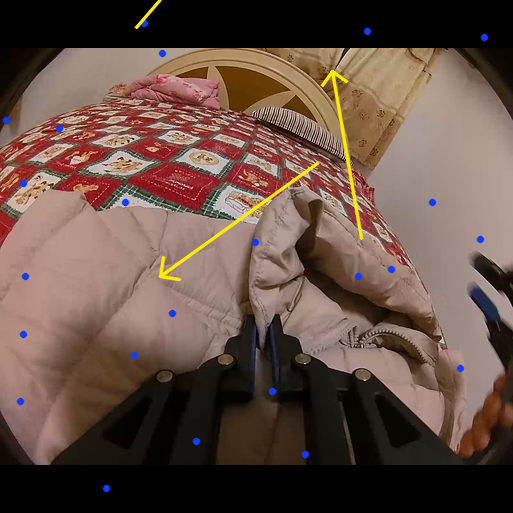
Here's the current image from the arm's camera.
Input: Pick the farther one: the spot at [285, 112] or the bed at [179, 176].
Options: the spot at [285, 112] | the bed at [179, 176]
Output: the spot at [285, 112]
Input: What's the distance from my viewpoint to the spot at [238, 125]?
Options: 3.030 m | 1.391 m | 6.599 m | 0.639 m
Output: 0.639 m
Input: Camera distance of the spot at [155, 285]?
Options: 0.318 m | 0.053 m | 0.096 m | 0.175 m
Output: 0.096 m
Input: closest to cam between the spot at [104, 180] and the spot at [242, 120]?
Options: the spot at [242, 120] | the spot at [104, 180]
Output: the spot at [104, 180]
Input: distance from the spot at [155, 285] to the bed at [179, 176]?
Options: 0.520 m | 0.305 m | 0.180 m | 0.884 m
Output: 0.180 m
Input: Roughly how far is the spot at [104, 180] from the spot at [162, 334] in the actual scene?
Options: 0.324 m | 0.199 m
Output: 0.199 m
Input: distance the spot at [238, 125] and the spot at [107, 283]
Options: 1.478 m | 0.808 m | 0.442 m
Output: 0.808 m
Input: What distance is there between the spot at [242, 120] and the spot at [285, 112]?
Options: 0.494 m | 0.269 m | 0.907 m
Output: 0.269 m
